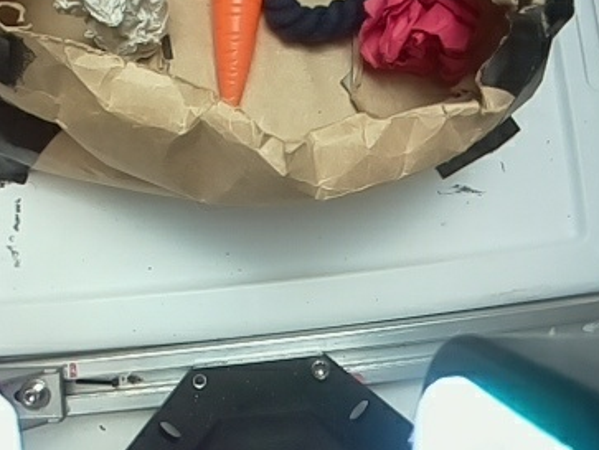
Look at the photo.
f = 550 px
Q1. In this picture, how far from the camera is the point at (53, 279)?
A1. approximately 27.8cm

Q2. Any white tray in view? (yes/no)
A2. yes

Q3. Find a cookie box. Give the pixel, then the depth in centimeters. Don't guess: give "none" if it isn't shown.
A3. none

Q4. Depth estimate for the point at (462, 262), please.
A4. approximately 31.4cm

